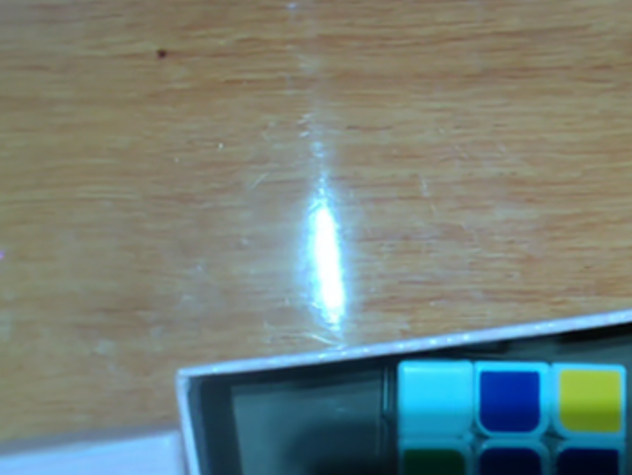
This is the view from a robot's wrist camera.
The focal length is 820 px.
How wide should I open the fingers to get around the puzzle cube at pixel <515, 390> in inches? roughly 0.7 in
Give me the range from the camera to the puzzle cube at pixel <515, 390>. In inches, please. roughly 7.7 in
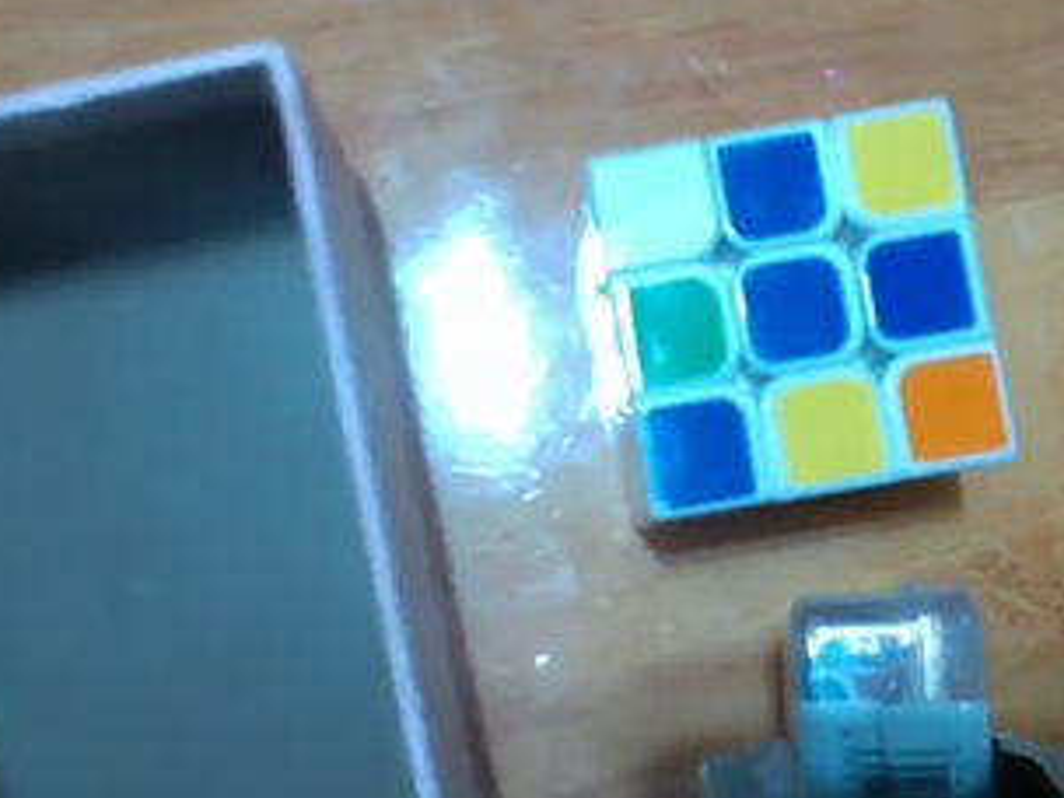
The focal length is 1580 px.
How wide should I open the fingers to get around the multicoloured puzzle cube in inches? roughly 2.1 in
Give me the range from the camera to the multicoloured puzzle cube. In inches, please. roughly 9.1 in
